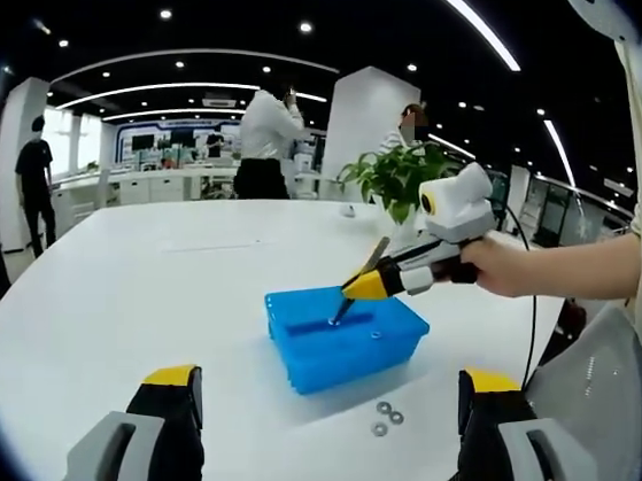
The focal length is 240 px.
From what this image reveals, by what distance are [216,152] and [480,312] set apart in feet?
17.51

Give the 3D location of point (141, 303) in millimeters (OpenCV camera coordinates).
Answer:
(-278, 92, 289)

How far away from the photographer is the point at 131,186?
1937mm

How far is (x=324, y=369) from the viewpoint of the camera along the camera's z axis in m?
0.20

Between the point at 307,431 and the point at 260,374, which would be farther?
the point at 260,374

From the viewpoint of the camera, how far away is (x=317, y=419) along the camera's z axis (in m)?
0.18

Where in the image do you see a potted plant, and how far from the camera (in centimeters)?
[394,175], 67.5 centimeters

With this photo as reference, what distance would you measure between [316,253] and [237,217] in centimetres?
36.5

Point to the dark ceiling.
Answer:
[298, 2]

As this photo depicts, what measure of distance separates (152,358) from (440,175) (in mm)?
810

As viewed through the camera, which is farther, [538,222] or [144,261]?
[538,222]

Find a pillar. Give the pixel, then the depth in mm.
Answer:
(365, 116), 2815 mm

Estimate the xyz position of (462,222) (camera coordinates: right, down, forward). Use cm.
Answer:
(13.8, -2.0, 20.9)

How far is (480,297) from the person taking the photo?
0.44 m

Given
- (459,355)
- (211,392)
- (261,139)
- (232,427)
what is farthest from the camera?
(261,139)

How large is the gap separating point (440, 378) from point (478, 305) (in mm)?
250

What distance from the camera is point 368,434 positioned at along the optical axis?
0.17 meters

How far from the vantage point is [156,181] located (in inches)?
81.15

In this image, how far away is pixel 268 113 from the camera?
4.149ft

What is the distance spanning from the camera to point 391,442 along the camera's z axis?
0.509 ft
